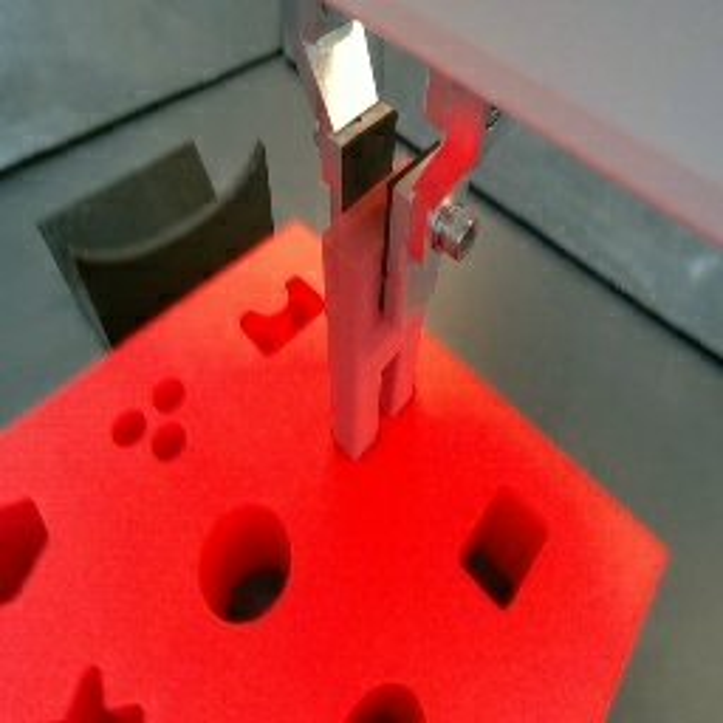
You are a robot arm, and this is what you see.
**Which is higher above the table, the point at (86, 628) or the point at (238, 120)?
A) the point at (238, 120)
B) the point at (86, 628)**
B

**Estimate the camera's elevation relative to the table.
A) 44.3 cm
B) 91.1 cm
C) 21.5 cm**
C

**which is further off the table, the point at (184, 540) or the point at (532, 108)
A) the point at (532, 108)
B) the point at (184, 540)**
A

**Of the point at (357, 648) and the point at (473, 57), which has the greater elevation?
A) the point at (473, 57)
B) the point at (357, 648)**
A

